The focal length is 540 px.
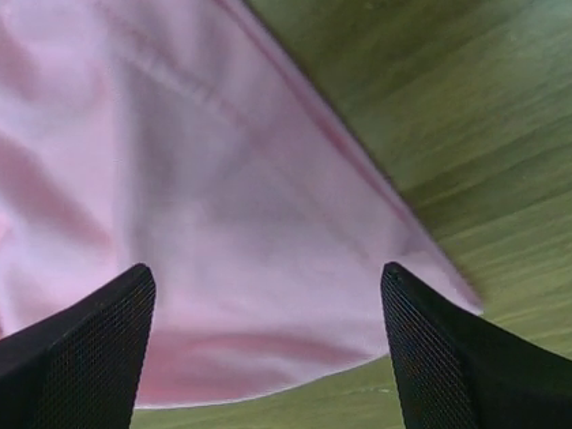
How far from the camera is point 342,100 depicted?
13.2 centimetres

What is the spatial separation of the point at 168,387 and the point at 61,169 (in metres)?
0.107

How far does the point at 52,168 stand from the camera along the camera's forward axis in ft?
0.544

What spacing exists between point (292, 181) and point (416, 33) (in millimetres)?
53

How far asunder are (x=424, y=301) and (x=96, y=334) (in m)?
0.066

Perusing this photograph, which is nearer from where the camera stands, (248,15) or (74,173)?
(248,15)

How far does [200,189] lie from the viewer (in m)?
0.160

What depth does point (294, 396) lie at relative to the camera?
0.225 metres

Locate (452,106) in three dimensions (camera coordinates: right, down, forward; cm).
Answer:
(4.0, -2.6, 12.7)

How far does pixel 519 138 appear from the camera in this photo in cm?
12.9

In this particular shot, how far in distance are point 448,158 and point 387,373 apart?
0.326ft

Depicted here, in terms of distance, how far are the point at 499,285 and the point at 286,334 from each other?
77 millimetres

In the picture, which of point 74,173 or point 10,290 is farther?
point 10,290

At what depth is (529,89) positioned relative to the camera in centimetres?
12.0

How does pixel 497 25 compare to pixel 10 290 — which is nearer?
pixel 497 25

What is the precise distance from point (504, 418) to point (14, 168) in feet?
0.520

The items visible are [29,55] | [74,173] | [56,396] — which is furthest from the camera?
[74,173]

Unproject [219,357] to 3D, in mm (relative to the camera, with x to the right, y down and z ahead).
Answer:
(-26, 57, 214)

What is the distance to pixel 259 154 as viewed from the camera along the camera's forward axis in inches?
5.77

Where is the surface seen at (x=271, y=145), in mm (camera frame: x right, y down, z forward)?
(-4, -19, 144)

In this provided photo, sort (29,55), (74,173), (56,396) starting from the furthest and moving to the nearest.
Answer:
(74,173)
(29,55)
(56,396)

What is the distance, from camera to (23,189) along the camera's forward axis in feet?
0.570

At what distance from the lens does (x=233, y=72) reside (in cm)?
13.2
